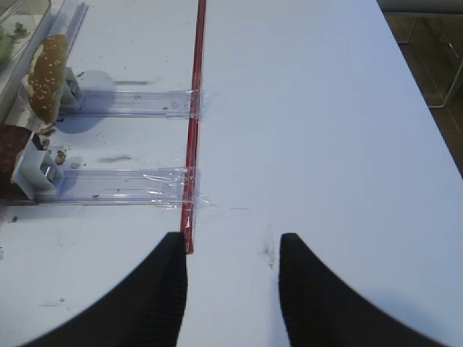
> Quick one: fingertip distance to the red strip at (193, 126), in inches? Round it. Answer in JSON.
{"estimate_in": 11}
